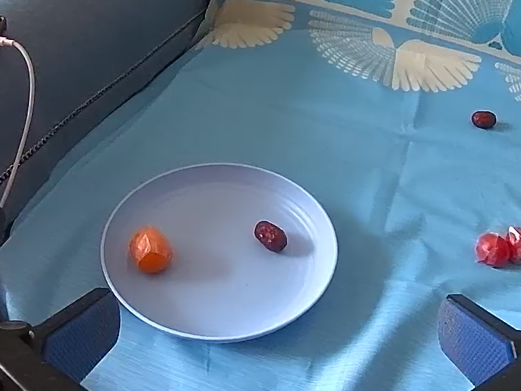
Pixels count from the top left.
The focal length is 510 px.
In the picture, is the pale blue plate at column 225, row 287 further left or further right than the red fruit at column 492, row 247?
left

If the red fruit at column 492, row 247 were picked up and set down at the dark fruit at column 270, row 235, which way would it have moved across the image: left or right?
left

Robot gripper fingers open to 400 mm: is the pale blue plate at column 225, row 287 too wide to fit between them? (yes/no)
no

